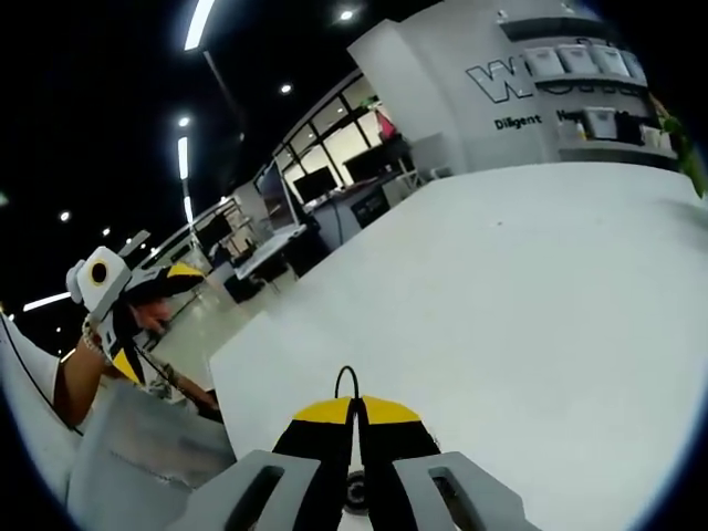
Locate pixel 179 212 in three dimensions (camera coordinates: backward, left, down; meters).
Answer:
(-3.864, 3.862, -1.512)

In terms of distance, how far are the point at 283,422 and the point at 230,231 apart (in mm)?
3709

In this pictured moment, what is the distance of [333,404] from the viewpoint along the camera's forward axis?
3.47 inches

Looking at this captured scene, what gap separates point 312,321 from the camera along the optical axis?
0.42 m

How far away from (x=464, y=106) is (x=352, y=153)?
2.26m

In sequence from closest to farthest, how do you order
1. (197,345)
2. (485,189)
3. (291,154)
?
(485,189), (197,345), (291,154)

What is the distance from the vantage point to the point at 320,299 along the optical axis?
1.586 feet

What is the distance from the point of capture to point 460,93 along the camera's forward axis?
58.99 inches

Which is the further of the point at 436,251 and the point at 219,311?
the point at 219,311

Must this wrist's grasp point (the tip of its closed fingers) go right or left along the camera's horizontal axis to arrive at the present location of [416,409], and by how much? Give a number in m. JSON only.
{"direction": "right", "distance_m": 0.051}

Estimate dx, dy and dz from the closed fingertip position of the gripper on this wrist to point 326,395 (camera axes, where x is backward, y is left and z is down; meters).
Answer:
(-0.126, 0.039, 0.072)

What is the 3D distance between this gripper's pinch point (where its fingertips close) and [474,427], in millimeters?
109

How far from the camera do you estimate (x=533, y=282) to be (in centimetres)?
23.6

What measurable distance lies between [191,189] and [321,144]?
104.55 inches

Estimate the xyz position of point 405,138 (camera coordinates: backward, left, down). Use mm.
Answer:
(-2073, -508, -1496)

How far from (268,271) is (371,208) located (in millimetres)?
2055

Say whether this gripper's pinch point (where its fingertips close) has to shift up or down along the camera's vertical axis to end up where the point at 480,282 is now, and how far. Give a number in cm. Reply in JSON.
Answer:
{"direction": "up", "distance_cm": 6.1}

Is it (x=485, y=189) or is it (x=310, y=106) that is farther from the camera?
(x=310, y=106)

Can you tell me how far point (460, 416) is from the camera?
161 millimetres

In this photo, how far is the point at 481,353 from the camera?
203 mm

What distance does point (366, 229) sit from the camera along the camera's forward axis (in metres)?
0.78

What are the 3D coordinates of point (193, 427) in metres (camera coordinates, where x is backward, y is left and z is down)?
(-0.229, 0.240, 0.213)

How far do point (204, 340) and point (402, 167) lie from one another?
11.218 feet

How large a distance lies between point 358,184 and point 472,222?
238.7 centimetres

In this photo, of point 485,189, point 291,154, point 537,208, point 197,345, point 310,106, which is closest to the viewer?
point 537,208

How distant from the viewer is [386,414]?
0.08 m

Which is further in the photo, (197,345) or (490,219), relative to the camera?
(197,345)
